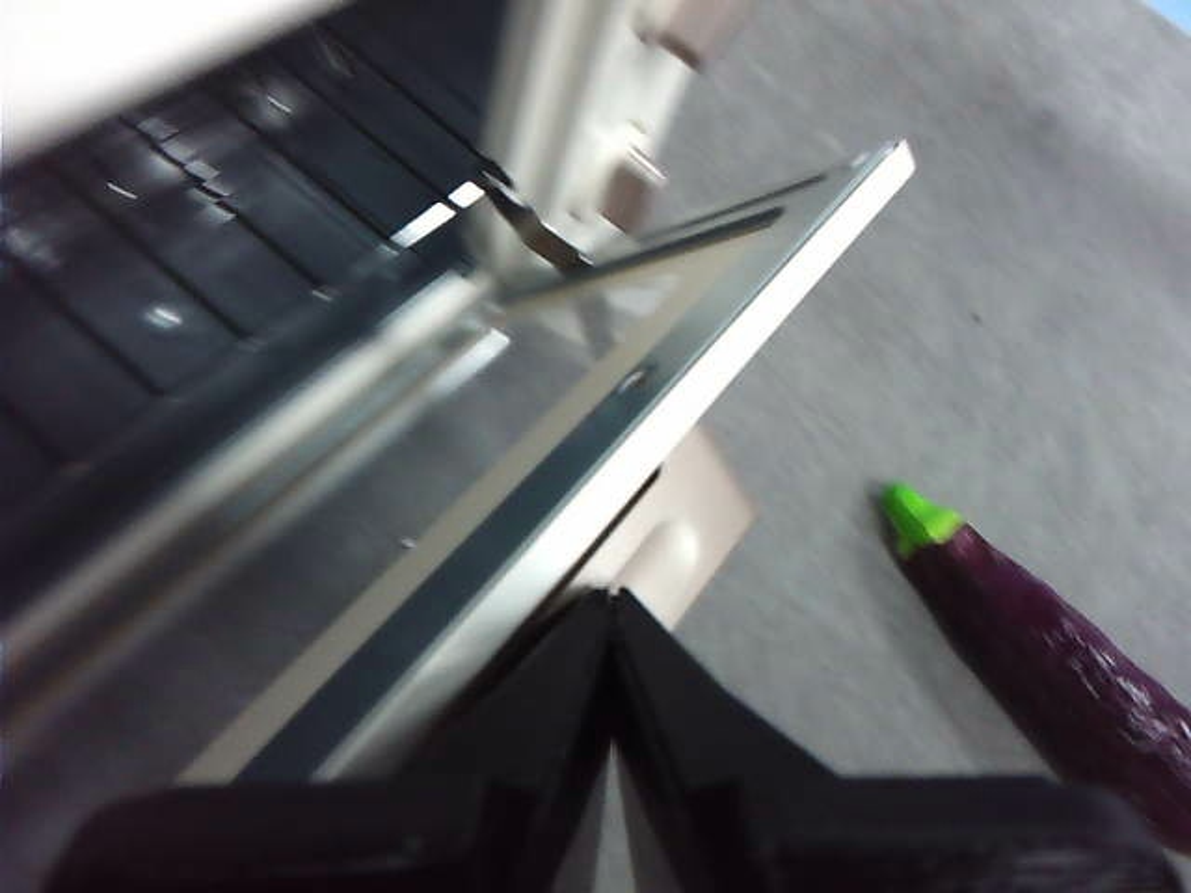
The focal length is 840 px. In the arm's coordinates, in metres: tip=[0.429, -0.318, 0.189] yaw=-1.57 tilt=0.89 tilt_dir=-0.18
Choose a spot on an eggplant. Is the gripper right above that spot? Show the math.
Eggplant: at (1102, 720)
Where the gripper would land: (502, 798)
Gap right in the image ≈ 0.207 m
Gap up in the image ≈ 0.026 m
Image right, in the arm's axes = (cos(yaw), sin(yaw)) = (cos(-1.57), sin(-1.57)) = (0.001, -1.000)
Image up, in the arm's axes = (-sin(yaw), cos(yaw)) = (1.000, 0.001)
Move = gap right × image right + gap up × image up = 0.207 × (0.001, -1.000) + 0.026 × (1.000, 0.001) = (0.026, -0.207) m
Goal = tip + move = (0.429, -0.318) + (0.026, -0.207) = (0.455, -0.525) m
Length of the move = √(0.026² + (-0.207)²) = 0.209 m
Lined up (within 0.02 m)? 0.209 ≥ 0.02, so no
